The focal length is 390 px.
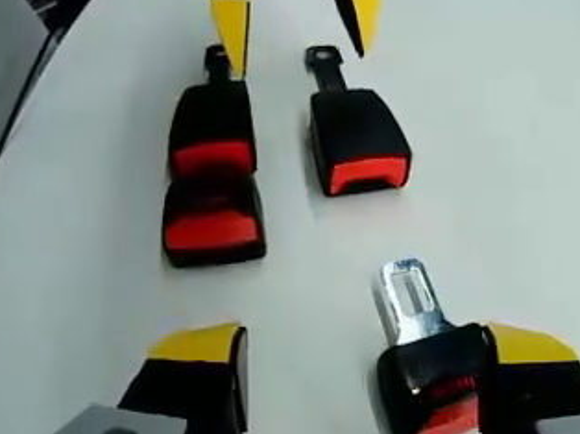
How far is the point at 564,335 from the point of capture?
16.3 cm

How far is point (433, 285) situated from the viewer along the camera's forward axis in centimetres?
18.9

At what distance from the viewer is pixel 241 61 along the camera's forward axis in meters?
0.209

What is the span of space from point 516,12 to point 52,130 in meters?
0.528

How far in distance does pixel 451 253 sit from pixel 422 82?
0.524 feet

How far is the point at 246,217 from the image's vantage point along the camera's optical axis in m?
0.187

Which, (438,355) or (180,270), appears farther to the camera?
(180,270)

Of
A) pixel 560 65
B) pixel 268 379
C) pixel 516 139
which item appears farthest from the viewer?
pixel 560 65

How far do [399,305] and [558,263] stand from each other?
104 millimetres

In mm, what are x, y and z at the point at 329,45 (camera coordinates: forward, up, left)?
(309, 146, -31)

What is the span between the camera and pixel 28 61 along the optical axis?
1.066 ft

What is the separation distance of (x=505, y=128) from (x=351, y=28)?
0.460 ft

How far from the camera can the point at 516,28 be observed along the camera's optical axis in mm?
355

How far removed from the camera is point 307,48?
0.307 m

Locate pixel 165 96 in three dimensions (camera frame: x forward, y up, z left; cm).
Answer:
(28.7, 9.0, 10.0)

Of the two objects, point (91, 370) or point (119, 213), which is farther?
point (119, 213)

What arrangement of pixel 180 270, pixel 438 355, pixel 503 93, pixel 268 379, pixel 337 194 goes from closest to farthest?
pixel 438 355, pixel 268 379, pixel 180 270, pixel 337 194, pixel 503 93

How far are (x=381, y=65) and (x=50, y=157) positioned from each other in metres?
0.276

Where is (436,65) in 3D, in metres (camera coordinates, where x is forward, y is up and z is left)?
(0.304, 0.131, -0.126)

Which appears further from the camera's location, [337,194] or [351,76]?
[351,76]

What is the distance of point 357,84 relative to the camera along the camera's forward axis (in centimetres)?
28.7

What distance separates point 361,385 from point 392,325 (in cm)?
3.3

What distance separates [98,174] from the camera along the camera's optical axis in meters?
0.241
